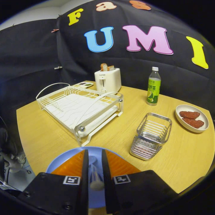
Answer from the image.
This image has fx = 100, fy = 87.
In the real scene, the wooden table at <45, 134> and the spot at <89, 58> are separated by 785mm, point to point.
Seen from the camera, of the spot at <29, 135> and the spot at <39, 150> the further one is the spot at <29, 135>.
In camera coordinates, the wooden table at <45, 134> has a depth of 295mm.
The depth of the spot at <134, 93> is 575mm.
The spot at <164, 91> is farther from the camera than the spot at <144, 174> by 539mm.
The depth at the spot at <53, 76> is 895mm.
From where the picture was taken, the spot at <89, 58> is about 771mm away.
